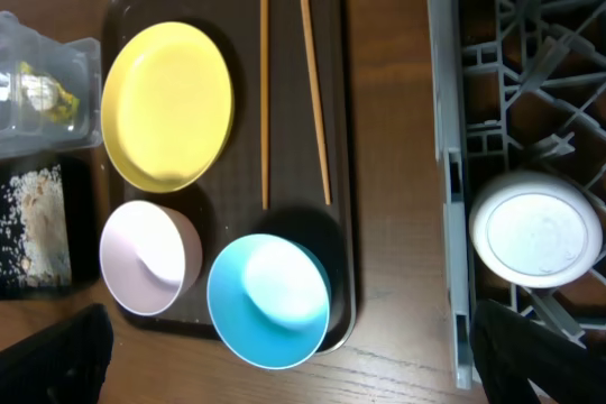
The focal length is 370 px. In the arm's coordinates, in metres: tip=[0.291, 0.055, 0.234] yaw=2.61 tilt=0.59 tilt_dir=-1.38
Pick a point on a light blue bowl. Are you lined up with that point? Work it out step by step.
Light blue bowl: at (268, 284)
Spot straight below the gripper: (399, 242)
Offset right in the image: about -0.126 m
Offset up in the image: about -0.048 m
Image right, in the arm's axes = (cos(yaw), sin(yaw)) = (cos(2.61), sin(2.61)) = (-0.862, 0.507)
Image up, in the arm's axes = (-sin(yaw), cos(yaw)) = (-0.507, -0.862)
Move = offset right * image right + offset up * image up = -0.126 * (-0.862, 0.507) + (-0.048) * (-0.507, -0.862) = (0.133, -0.023) m
New position = tip + move = (0.291, 0.055) + (0.133, -0.023) = (0.424, 0.032) m
Distance to move = sqrt(0.133^2 + (-0.023)^2) = 0.135 m
Lined up (within 0.02 m)? 0.135 >= 0.02, so no
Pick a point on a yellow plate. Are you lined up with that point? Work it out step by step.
Yellow plate: at (166, 110)
Spot straight below the gripper: (399, 242)
Offset right in the image: about -0.253 m
Offset up in the image: about 0.138 m
Image right, in the arm's axes = (cos(yaw), sin(yaw)) = (cos(2.61), sin(2.61)) = (-0.862, 0.507)
Image up, in the arm's axes = (-sin(yaw), cos(yaw)) = (-0.507, -0.862)
Move = offset right * image right + offset up * image up = -0.253 * (-0.862, 0.507) + 0.138 * (-0.507, -0.862) = (0.148, -0.247) m
New position = tip + move = (0.291, 0.055) + (0.148, -0.247) = (0.439, -0.192) m
Distance to move = sqrt(0.148^2 + (-0.247)^2) = 0.288 m
Lined up (within 0.02 m)? 0.288 >= 0.02, so no
